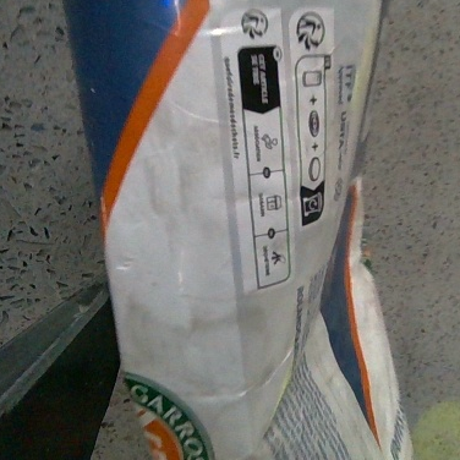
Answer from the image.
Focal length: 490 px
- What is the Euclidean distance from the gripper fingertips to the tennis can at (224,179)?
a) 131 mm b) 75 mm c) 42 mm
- c
